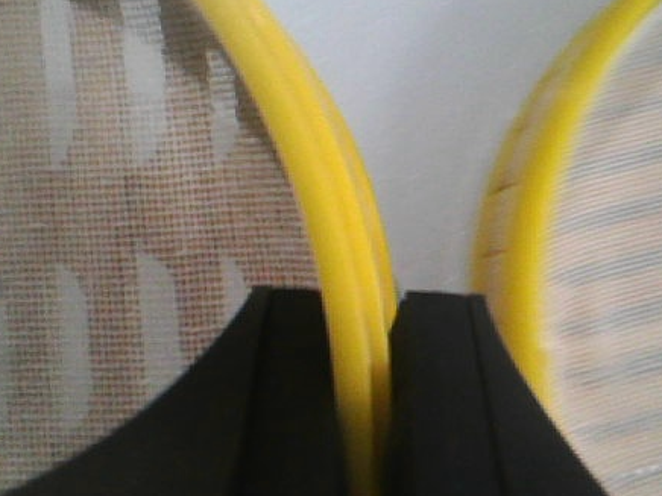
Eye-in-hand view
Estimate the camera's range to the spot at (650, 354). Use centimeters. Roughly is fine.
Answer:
20 centimeters
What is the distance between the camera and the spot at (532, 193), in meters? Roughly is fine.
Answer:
0.17 meters
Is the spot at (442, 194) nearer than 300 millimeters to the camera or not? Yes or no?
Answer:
yes
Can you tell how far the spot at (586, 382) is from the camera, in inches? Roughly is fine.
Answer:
8 inches
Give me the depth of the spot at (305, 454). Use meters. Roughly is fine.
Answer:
0.08 meters
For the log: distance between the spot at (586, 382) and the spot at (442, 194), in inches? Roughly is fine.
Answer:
3 inches
